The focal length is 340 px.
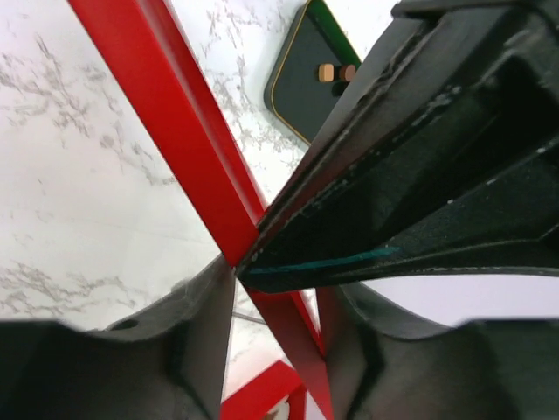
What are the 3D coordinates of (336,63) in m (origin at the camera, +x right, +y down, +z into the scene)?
(0.098, -0.245, 0.565)

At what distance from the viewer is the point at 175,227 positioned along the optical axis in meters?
0.41

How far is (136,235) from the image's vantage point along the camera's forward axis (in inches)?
14.71

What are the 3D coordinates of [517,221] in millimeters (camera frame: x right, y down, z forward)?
(60, 3, 85)

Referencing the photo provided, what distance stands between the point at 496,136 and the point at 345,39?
0.54 metres

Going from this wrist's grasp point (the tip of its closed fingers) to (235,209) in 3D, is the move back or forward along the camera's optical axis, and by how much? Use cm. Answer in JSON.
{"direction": "back", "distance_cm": 5.5}

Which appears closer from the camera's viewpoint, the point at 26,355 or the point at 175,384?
the point at 26,355

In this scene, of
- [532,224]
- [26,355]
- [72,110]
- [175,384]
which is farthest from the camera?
[72,110]

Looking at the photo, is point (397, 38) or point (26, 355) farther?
point (397, 38)

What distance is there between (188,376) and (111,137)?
1.039ft

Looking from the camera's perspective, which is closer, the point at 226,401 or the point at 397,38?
the point at 397,38

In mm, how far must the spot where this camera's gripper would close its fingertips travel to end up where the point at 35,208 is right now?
259

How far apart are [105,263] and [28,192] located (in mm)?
101

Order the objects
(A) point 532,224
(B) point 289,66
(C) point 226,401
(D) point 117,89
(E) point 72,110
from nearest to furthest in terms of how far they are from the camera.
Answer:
(A) point 532,224
(E) point 72,110
(D) point 117,89
(B) point 289,66
(C) point 226,401

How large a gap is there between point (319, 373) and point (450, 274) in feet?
0.24

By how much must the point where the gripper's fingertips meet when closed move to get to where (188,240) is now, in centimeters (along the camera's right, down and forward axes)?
(-11.0, 1.6, 27.7)

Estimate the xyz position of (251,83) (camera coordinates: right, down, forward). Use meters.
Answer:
(-0.034, -0.166, 0.445)

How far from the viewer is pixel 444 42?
6.6 cm

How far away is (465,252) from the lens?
8.9cm

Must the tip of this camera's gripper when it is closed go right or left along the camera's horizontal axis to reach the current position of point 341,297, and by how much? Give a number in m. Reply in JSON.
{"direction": "right", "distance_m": 0.019}

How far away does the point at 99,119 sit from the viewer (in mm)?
319

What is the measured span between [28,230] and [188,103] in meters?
0.29

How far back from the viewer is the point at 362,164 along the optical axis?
71mm

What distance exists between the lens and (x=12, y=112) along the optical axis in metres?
0.27

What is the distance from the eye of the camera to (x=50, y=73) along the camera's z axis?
0.928 feet

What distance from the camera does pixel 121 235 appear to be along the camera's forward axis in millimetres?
361

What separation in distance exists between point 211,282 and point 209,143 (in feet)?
0.14
